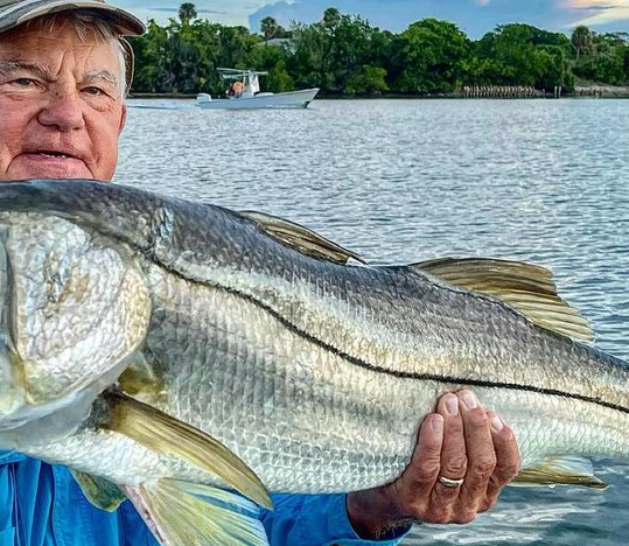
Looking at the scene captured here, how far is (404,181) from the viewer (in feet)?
121

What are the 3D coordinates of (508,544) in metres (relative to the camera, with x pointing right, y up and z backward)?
(1.48, -2.08, -8.88)

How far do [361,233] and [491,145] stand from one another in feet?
112

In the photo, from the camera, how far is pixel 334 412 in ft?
8.53

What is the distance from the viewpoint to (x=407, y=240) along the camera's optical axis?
909 inches

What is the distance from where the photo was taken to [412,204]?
29.9 metres

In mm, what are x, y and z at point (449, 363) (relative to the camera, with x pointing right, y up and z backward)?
(333, -223, -2841)

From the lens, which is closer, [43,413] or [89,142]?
[43,413]

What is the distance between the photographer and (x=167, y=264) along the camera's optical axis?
92.5 inches

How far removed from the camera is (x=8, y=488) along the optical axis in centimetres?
267

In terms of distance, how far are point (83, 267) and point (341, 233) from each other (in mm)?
21651

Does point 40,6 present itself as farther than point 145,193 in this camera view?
Yes

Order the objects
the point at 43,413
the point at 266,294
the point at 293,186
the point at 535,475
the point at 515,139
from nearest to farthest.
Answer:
the point at 43,413
the point at 266,294
the point at 535,475
the point at 293,186
the point at 515,139

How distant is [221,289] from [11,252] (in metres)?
0.49

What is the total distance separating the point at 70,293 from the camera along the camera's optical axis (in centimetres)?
216

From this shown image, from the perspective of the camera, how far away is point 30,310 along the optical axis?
212 cm

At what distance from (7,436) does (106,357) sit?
242mm

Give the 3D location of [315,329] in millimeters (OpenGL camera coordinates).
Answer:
(2, -129, -2599)

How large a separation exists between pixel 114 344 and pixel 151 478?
0.96 ft

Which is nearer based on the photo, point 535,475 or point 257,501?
point 257,501

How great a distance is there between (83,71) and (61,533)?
151 cm

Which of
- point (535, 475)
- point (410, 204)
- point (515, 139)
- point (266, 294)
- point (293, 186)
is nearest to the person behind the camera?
point (266, 294)

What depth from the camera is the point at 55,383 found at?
2.13 metres
